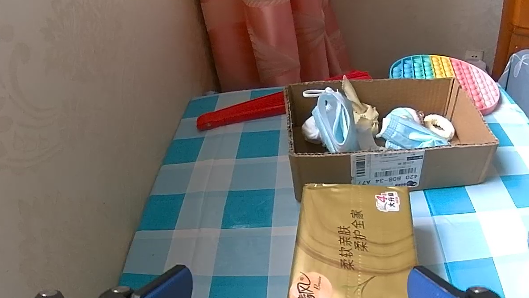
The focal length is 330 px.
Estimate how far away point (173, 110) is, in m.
0.469
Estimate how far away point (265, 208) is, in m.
0.353
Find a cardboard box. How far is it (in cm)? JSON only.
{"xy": [460, 163], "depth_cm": 31.7}
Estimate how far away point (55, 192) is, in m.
0.221
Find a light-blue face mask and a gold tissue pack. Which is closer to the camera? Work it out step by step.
Light-blue face mask: pixel (331, 114), depth ≈ 32.4 cm
Gold tissue pack: pixel (354, 249), depth ≈ 23.6 cm
Depths: 23.6 < 32.4
Closer to the camera: gold tissue pack
